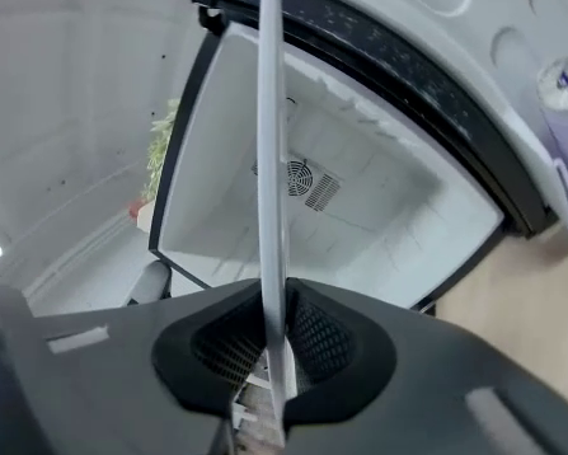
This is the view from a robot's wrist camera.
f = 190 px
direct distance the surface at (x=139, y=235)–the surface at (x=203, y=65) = 364.1 centimeters.
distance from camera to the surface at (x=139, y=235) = 287.6 centimeters.
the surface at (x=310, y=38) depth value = 11.2 centimeters.
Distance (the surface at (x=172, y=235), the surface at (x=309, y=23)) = 36.9 centimeters.
